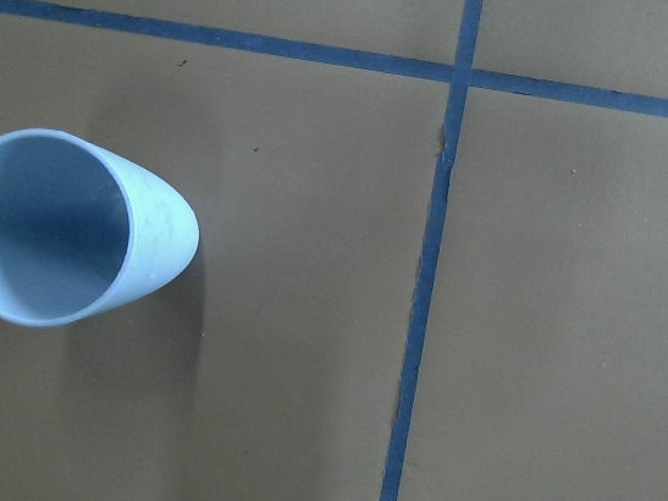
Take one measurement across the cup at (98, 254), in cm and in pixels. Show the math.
Physical size ≈ 6.6 cm
Opposite edges: (98, 147), (98, 312)
Size in the image = 312 − 147 = 165 px
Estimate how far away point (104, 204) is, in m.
0.317
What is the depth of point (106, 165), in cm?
22.4
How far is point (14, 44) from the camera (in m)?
0.328
